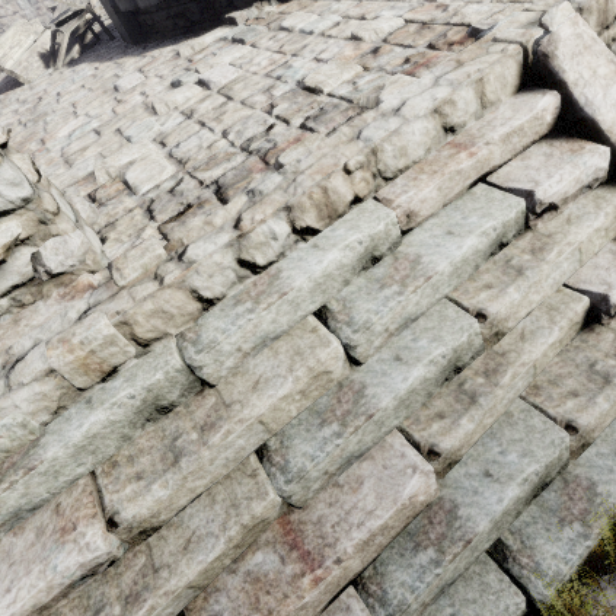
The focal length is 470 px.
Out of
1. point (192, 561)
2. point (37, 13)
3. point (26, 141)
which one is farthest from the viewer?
point (37, 13)

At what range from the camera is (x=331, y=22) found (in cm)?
381

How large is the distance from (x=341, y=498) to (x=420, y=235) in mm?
1227

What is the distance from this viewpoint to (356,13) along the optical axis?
12.4 feet

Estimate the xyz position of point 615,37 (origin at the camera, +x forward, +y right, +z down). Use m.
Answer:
(2.48, 1.75, -1.54)

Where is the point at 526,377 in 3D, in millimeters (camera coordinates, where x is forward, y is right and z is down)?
(2185, 1012, 311)

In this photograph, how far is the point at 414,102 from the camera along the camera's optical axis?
2.17 metres

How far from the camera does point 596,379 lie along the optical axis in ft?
7.17

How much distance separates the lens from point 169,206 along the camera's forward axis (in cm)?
255

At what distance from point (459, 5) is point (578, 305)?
2.34m

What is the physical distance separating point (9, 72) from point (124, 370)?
707cm

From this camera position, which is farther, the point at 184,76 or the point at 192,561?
the point at 184,76

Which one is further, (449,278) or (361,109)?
(361,109)

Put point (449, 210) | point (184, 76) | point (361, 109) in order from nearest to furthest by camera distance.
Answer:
point (449, 210), point (361, 109), point (184, 76)

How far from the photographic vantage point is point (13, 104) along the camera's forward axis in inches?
240

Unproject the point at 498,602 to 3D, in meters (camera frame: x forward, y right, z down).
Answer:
(2.02, 0.78, 1.18)

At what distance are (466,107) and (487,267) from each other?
0.80 m

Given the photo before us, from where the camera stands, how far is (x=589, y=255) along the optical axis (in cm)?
230

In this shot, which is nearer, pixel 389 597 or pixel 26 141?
pixel 389 597

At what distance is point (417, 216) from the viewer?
2173 millimetres

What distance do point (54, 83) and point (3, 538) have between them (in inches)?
244

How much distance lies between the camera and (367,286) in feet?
7.00

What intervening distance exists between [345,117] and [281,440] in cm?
175
